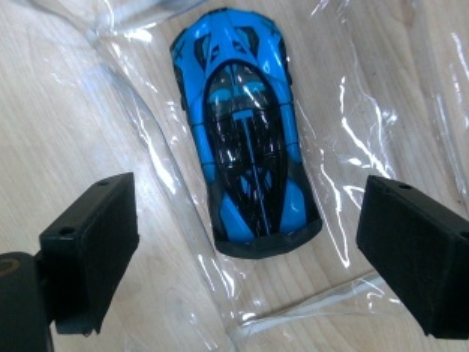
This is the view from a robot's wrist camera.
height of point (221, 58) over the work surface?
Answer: It's 2.4cm up.
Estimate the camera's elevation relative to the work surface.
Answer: It's 22.3cm up.
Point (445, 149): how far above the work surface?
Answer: Its height is 0.0cm.
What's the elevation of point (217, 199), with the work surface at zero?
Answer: It's 2.6cm up.
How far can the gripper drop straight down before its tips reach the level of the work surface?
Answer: The tips are 11.5cm up.
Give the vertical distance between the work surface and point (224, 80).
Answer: Its height is 2.6cm.
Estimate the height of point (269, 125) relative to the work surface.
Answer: Its height is 2.8cm.
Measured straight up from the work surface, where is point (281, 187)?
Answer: Its height is 3.0cm.
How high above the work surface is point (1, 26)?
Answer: It's 0.0cm up.
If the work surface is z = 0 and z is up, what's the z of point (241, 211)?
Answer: Its height is 2.9cm.
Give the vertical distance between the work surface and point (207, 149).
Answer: It's 2.4cm up.
